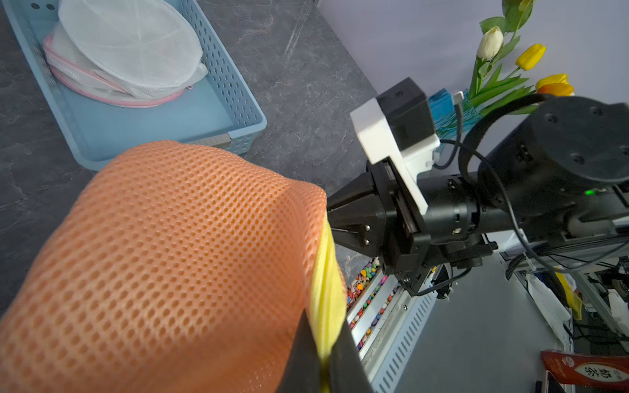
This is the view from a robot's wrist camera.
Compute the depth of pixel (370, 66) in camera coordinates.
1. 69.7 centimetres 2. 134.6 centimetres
1.
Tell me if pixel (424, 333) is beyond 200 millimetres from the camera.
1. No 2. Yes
2.
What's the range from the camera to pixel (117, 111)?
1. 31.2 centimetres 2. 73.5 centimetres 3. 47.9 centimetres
1.
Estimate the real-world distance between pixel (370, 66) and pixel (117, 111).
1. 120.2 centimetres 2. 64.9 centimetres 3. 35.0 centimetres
2.
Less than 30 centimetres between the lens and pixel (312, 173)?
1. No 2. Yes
1.
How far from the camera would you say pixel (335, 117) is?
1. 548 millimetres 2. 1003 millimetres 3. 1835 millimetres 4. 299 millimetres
1.
